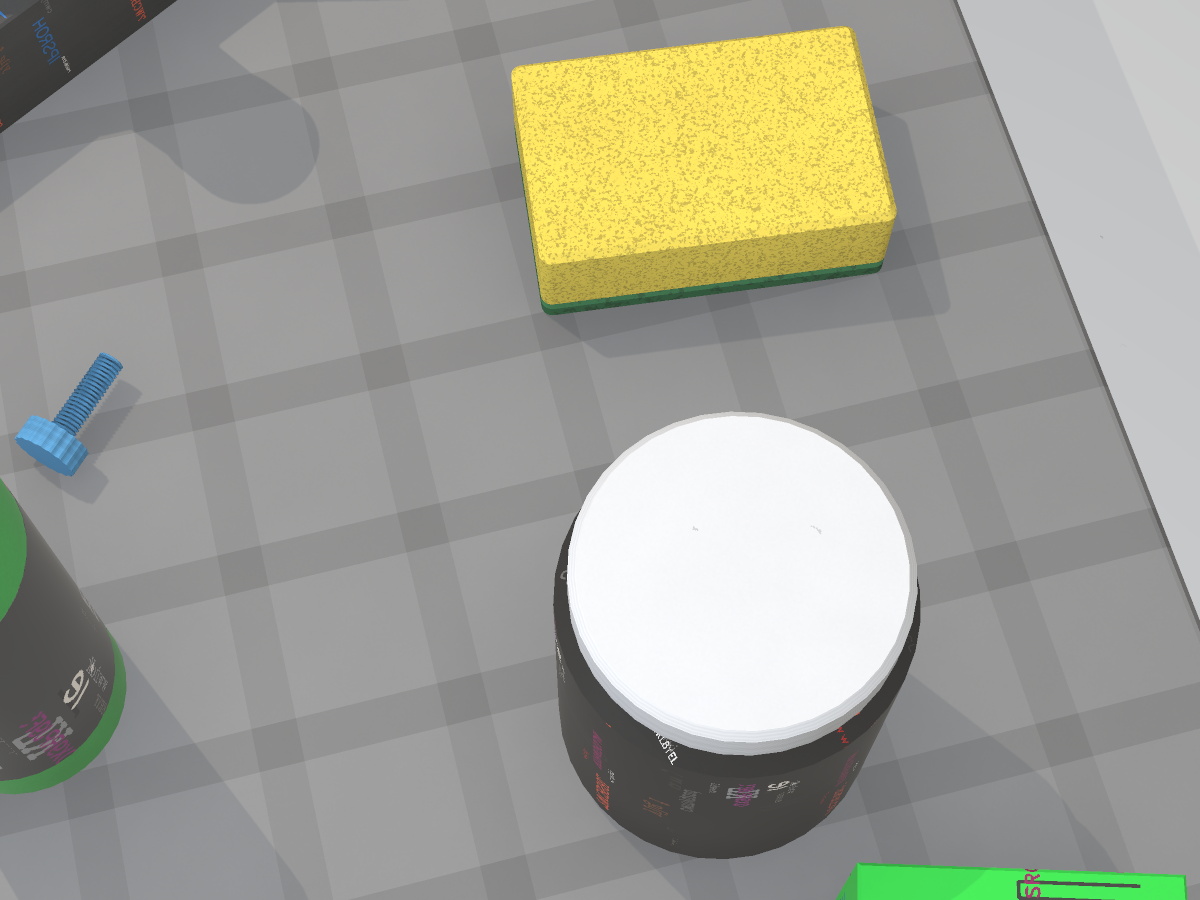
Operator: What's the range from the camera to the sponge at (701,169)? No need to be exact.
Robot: approx. 0.58 meters
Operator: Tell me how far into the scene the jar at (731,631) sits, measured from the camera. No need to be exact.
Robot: approx. 0.45 meters
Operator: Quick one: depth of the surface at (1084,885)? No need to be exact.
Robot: approx. 0.48 meters
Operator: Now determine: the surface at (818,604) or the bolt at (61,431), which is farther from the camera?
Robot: the bolt at (61,431)
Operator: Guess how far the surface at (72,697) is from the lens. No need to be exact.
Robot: approx. 0.51 meters
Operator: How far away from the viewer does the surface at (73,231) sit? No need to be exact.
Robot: approx. 0.61 meters
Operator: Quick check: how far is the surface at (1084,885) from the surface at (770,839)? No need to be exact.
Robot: approx. 0.08 meters
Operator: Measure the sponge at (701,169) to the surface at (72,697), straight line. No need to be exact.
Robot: approx. 0.23 meters
